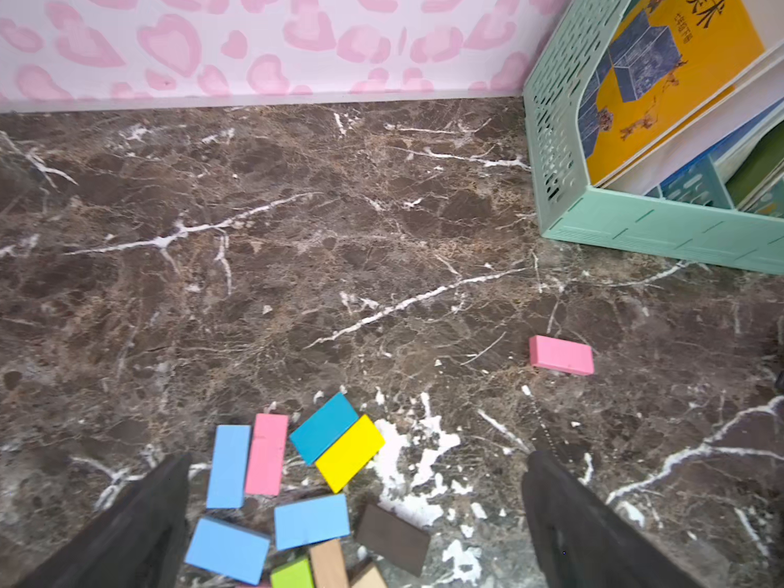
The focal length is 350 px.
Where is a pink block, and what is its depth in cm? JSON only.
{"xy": [556, 355], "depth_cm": 37.2}
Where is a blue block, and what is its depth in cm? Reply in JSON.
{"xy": [310, 521], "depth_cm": 29.3}
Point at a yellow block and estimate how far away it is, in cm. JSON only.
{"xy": [345, 459], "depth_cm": 31.4}
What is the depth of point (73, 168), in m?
0.428
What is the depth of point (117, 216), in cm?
40.7
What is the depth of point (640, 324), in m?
0.412
